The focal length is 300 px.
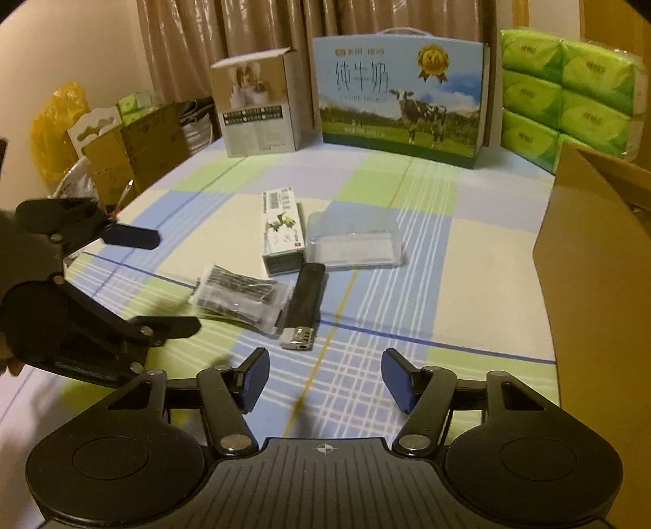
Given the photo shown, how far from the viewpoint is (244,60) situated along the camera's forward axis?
0.385 meters

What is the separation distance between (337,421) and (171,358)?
144 mm

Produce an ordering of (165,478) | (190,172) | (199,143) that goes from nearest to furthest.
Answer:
(165,478), (190,172), (199,143)

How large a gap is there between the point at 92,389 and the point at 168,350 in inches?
3.43

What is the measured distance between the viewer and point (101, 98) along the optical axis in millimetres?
1147

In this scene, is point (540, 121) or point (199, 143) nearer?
point (540, 121)

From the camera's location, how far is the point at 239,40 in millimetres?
1075

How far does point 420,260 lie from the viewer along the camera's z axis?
278 millimetres

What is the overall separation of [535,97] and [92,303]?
614 millimetres

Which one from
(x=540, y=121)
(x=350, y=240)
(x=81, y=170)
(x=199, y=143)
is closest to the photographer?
(x=350, y=240)

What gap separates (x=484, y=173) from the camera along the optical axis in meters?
0.399

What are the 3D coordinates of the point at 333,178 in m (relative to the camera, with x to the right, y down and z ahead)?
(0.012, -0.146, 0.413)

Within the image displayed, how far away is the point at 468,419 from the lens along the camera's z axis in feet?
0.526

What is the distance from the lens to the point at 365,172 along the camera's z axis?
1.368 feet

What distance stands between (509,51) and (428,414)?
1.923 ft

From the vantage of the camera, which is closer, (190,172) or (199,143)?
(190,172)

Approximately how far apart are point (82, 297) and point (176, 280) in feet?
0.562

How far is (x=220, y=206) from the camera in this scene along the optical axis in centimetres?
38.9

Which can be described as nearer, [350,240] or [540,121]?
[350,240]

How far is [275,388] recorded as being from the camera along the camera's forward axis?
0.201 metres

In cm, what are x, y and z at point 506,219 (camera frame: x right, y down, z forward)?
(21.7, -7.5, 31.3)

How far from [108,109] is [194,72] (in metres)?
0.523

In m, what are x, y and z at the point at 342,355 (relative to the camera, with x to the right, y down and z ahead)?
(0.013, 0.053, 0.216)
